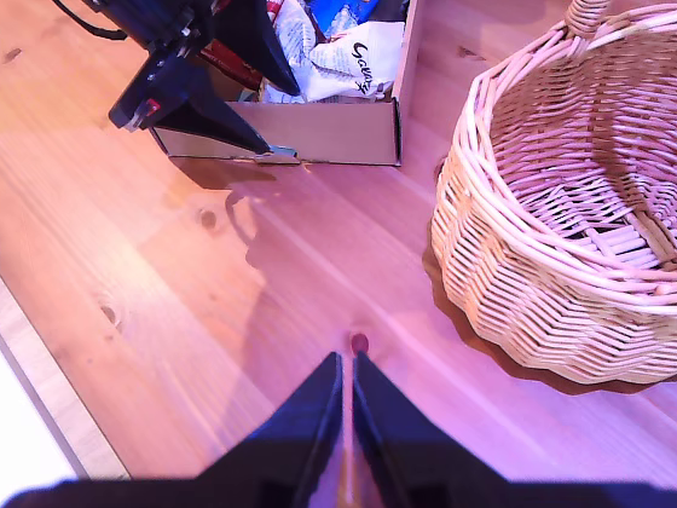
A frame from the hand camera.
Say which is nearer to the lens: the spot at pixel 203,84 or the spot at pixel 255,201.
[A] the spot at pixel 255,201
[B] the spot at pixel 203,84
[B] the spot at pixel 203,84

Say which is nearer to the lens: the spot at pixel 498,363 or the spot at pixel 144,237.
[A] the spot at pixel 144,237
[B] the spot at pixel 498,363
[B] the spot at pixel 498,363

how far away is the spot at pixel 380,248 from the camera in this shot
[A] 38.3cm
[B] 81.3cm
[A] 38.3cm

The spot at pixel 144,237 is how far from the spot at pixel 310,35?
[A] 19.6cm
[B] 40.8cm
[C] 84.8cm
[A] 19.6cm

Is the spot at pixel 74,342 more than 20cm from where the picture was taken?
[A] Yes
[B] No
[A] Yes

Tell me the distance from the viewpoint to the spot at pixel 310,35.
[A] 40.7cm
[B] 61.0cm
[A] 40.7cm

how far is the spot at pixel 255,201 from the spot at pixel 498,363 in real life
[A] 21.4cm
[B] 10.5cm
[A] 21.4cm

